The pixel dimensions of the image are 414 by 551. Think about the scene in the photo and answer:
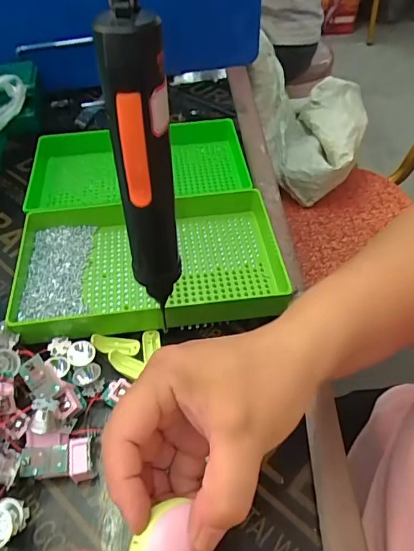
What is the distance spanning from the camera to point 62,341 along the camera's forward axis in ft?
1.235

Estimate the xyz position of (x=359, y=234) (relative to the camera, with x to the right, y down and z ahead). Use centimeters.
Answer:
(29.8, -7.9, 87.1)

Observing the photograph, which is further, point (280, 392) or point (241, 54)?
point (241, 54)

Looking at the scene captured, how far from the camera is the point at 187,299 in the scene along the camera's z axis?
414 mm

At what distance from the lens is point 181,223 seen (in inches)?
18.92

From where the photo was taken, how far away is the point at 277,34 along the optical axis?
3.878 ft

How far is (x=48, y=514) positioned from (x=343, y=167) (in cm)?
76.9

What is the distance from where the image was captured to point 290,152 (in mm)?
903

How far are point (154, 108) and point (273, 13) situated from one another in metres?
1.077

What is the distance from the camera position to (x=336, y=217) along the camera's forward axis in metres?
0.902

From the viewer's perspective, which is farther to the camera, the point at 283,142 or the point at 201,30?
the point at 283,142

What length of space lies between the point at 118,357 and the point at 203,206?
0.632ft

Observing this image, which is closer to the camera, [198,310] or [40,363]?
[40,363]

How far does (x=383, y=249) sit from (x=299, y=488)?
181 millimetres

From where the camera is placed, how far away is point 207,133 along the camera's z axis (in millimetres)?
572

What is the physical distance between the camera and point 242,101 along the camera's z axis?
64.9cm

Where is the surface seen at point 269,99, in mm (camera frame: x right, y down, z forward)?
(122, -345, 876)

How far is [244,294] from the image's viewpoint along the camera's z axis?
41.8 centimetres

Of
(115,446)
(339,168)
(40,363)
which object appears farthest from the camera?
(339,168)

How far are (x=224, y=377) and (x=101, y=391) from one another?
17.3 cm

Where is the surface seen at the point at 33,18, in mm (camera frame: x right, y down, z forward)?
(-254, -375, 653)

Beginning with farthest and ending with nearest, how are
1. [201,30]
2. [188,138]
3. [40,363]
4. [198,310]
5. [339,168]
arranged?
[339,168], [201,30], [188,138], [198,310], [40,363]

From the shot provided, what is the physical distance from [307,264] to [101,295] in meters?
0.494
